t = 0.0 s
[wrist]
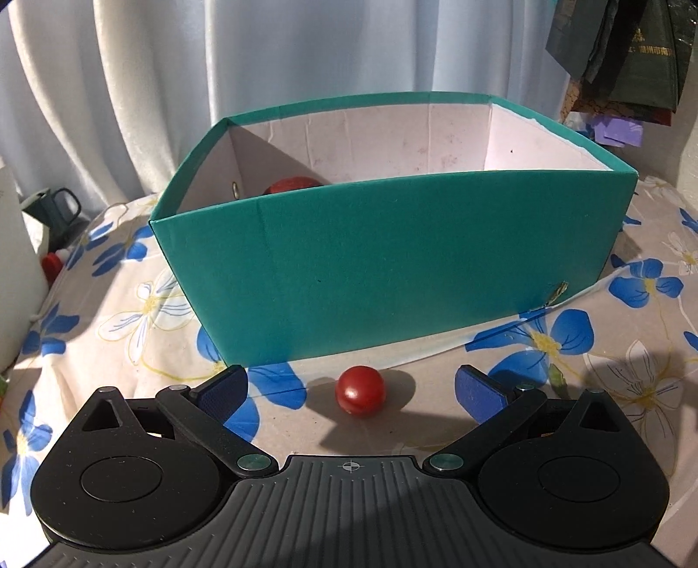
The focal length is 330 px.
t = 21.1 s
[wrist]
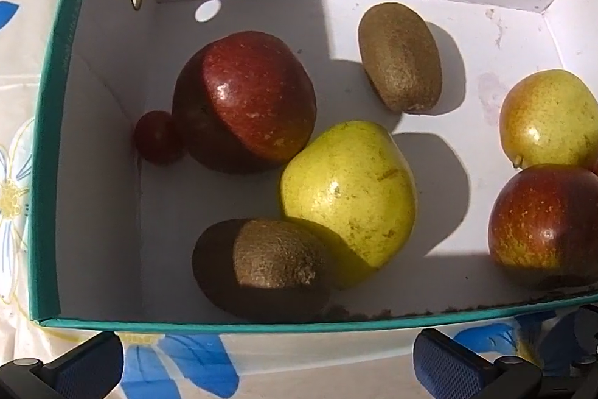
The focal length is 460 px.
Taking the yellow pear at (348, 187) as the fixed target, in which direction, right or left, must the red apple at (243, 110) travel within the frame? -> right
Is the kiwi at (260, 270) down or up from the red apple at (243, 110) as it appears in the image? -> down
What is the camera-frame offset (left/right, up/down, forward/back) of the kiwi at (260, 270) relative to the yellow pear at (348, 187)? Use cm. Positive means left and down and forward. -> [3.4, 3.0, -1.3]
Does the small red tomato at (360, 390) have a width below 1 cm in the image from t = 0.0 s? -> Nope
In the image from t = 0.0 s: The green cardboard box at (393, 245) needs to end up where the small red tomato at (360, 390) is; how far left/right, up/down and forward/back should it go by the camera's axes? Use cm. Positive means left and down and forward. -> [1.4, 7.0, 1.2]
